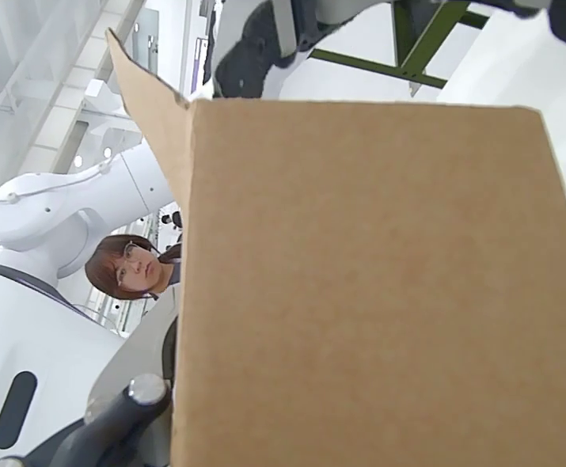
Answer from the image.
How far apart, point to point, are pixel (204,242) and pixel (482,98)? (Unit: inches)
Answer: 20.6
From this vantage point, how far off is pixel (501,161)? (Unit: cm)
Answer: 8.4
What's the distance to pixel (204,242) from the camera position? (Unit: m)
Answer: 0.069
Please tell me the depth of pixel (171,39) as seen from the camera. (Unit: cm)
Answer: 625.8
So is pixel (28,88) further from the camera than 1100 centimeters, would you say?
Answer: No.
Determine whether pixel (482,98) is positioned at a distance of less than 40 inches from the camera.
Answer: Yes.
